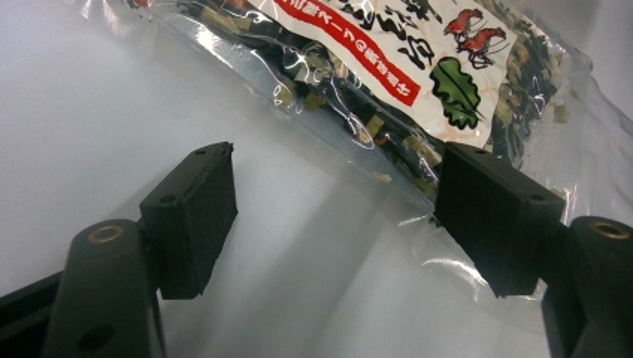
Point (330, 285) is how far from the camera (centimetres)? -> 10 centimetres
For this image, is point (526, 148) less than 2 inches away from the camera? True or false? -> False
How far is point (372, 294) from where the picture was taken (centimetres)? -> 10 centimetres
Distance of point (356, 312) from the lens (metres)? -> 0.10 metres
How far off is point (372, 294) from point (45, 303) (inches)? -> 3 inches
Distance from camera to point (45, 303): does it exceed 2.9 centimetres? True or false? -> True
